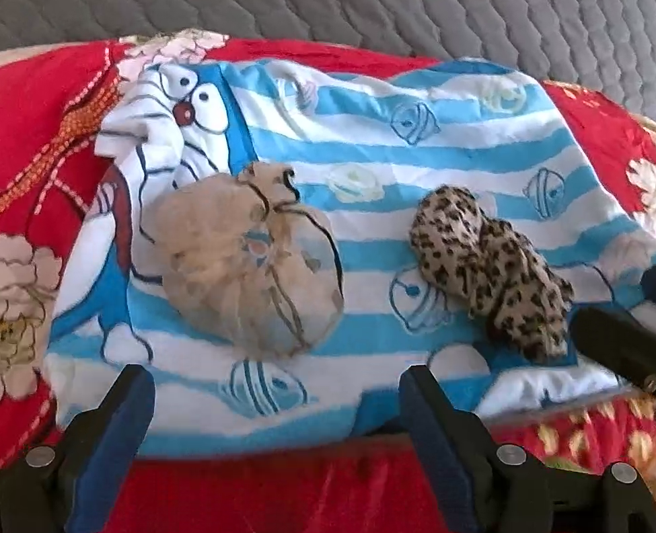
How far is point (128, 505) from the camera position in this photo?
13.2 cm

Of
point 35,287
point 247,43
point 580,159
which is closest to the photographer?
point 35,287

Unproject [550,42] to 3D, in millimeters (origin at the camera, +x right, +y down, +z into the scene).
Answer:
(337, -322, 484)

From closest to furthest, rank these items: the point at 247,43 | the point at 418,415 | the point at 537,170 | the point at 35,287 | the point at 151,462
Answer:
the point at 418,415 < the point at 151,462 < the point at 35,287 < the point at 537,170 < the point at 247,43

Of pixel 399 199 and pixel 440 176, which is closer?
pixel 399 199

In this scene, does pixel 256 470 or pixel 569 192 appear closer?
pixel 256 470

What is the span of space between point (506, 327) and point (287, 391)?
101mm

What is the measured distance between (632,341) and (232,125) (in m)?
0.243

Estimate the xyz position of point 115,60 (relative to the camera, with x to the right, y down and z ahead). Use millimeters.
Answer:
(-183, -184, 300)

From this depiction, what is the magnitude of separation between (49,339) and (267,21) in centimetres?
43.5

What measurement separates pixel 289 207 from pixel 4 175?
0.194 m

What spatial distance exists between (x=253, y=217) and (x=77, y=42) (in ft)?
1.329

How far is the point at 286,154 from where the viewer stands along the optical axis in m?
0.267

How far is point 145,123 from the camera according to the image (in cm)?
18.9

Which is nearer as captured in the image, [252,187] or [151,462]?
[151,462]

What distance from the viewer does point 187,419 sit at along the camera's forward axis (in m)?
0.118

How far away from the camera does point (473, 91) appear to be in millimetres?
274

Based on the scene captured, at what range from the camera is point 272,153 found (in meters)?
0.265

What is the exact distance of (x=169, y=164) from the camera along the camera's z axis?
19.0 cm

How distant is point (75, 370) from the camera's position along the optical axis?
4.26 inches

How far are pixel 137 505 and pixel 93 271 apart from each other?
0.097 meters

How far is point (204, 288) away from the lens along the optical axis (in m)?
0.169

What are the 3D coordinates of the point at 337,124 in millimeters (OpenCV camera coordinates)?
(8, -98, 275)
